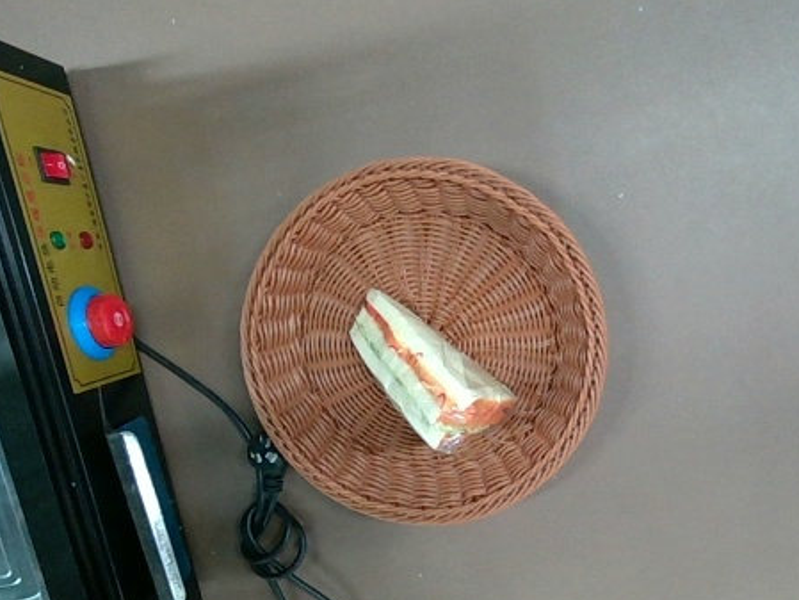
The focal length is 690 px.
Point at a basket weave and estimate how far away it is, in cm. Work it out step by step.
Location: (436, 234)
Edges: (242, 340), (605, 340)
Span in the image = 605 - 242 = 363 px
Actual span ~ 28.8 cm
Distance from the camera = focal length * actual span / span in the image = 690 * 28.8 / 363 = 54.7 cm
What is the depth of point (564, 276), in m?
0.540
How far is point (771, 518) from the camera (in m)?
0.625
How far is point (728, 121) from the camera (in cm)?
55.2
